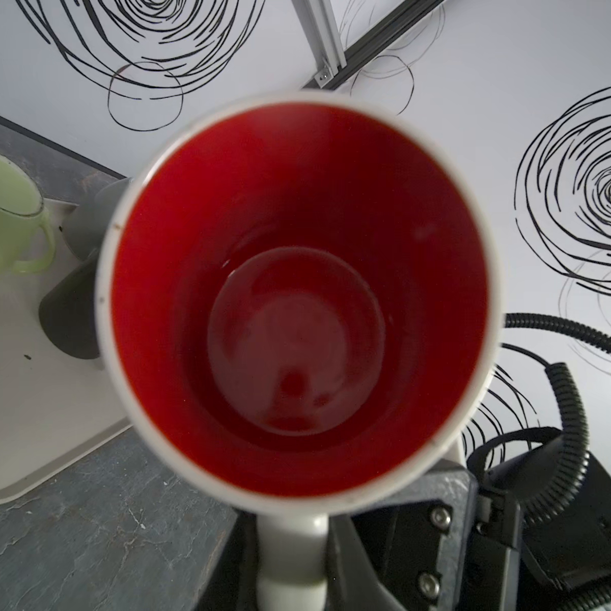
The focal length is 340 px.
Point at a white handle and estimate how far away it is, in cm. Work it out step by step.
Location: (291, 576)
Opposite edges: (259, 562), (324, 563)
Span in the image = sqrt((324 - 259)**2 + (563 - 562)**2) = 65 px
Physical span ~ 1.3 cm
Depth = focal length * physical span / span in the image = 340 * 1.3 / 65 = 6.8 cm
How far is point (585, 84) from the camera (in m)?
0.554
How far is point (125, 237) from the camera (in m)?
0.069
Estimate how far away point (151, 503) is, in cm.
35.1
